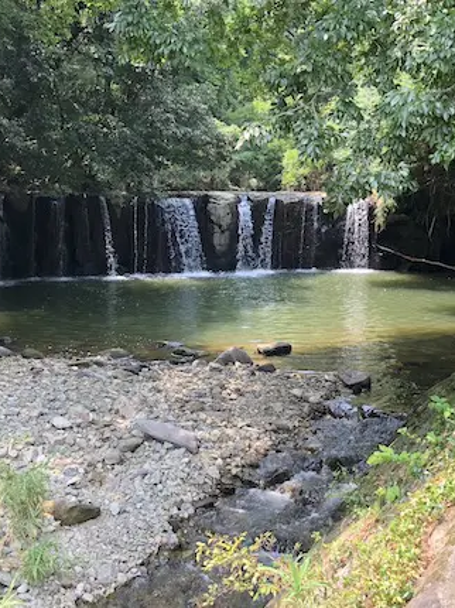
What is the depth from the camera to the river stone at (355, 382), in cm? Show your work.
Edges: (338, 378), (371, 378)
Real span parallel to the image plane ≈ 38.6 cm
Span in the image = 371 − 338 = 33 px
Focal length ≈ 760 px
Depth = focal length × real span ÷ span in the image = 760 × 38.6 ÷ 33 = 889.0 cm
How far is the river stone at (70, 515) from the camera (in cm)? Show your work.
Edges: (47, 511), (100, 511)
Real span parallel to the image plane ≈ 35.1 cm
Span in the image = 100 − 47 = 53 px
Depth = focal length × real span ÷ span in the image = 760 × 35.1 ÷ 53 = 503.3 cm
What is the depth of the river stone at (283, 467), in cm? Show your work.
Edges: (257, 472), (304, 459)
Real span parallel to the image plane ≈ 40.7 cm
Span in the image = √((304 − 257)² + (472 − 459)²) = 49 px
Depth = focal length × real span ÷ span in the image = 760 × 40.7 ÷ 49 = 631.3 cm
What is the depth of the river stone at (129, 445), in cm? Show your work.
Edges: (117, 447), (145, 440)
Real span parallel to the image plane ≈ 24.0 cm
Span in the image = √((145 − 117)² + (447 − 440)²) = 29 px
Depth = focal length × real span ÷ span in the image = 760 × 24.0 ÷ 29 = 629.0 cm
